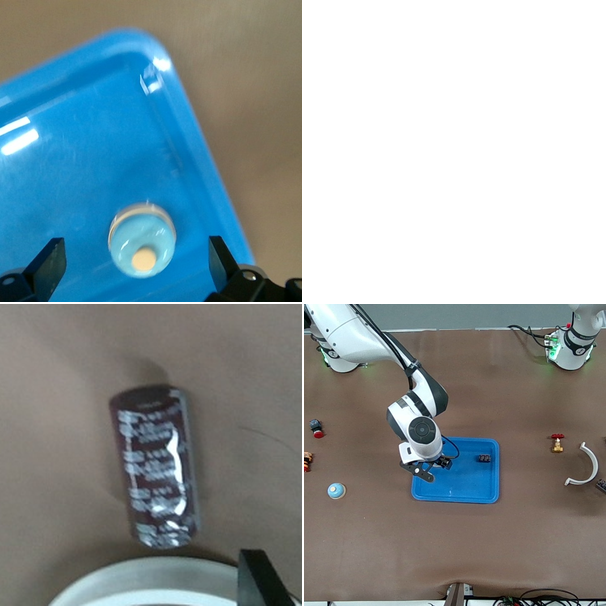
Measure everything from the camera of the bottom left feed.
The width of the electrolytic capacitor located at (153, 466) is 3 cm.
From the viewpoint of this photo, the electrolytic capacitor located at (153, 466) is 20 cm away.
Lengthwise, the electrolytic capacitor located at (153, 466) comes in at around 7 cm.
